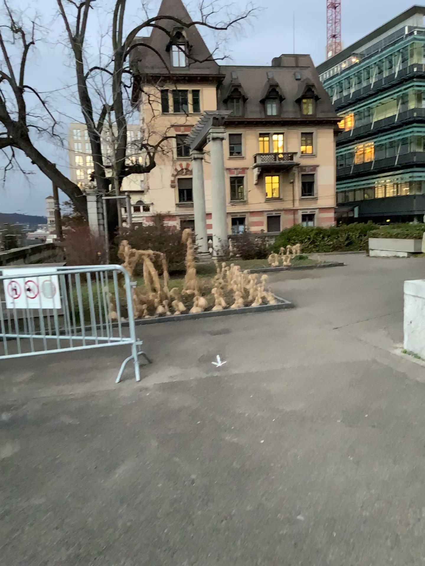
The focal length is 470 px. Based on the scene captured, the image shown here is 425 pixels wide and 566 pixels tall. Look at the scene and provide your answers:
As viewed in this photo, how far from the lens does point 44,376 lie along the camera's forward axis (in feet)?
16.0

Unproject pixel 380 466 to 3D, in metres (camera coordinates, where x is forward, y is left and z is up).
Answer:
(2.70, -0.97, -1.09)

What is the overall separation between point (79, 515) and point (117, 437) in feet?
2.90

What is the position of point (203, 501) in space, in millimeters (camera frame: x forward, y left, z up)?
(2500, 42, -1198)

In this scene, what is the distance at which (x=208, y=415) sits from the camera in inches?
142

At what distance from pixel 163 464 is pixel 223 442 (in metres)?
0.44

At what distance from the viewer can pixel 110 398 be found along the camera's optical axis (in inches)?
163

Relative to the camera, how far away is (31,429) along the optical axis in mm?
3627

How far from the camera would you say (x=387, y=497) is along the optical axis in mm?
2412

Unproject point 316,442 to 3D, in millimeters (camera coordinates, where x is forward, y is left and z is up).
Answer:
(3031, -677, -1067)

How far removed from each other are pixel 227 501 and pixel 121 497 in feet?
1.96

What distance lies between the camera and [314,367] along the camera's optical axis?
4.52 m

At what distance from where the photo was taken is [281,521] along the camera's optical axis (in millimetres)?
2279

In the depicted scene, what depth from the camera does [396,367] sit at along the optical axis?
171 inches

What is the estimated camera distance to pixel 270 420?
3424 millimetres
